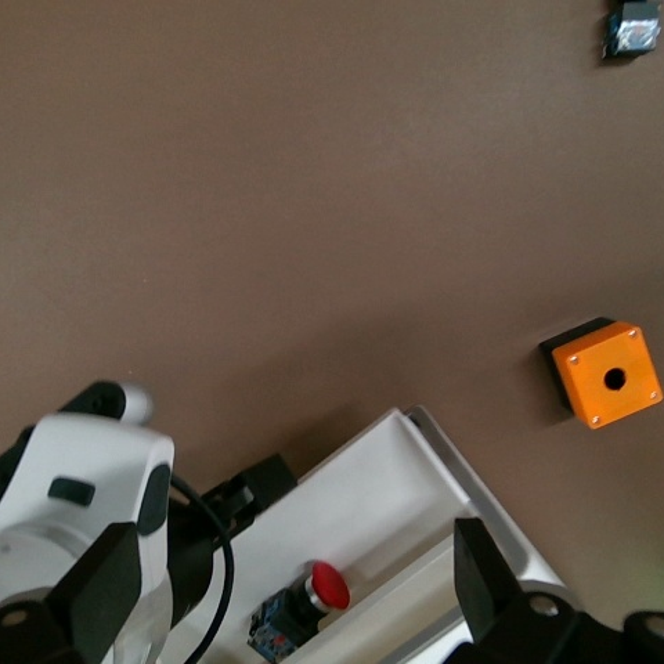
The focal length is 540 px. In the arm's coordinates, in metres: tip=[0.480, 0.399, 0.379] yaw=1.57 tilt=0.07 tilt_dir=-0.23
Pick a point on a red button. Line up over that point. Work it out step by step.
Red button: at (331, 587)
Going straight down, the gripper lands at: (323, 322)
Gap right in the image ≈ 0.006 m
Gap up in the image ≈ -0.184 m
Image right, in the arm's axes = (cos(yaw), sin(yaw)) = (cos(1.57), sin(1.57)) = (0.001, 1.000)
Image up, in the arm's axes = (-sin(yaw), cos(yaw)) = (-1.000, 0.001)
Move = gap right · image right + gap up · image up = 0.006 · (0.001, 1.000) + (-0.184) · (-1.000, 0.001) = (0.184, 0.006) m
New position = tip + move = (0.480, 0.399) + (0.184, 0.006) = (0.664, 0.405) m
Length of the move = √(0.184² + 0.006²) = 0.184 m
Lined up to begin with (within 0.02 m)? 0.184 ≥ 0.02, so no
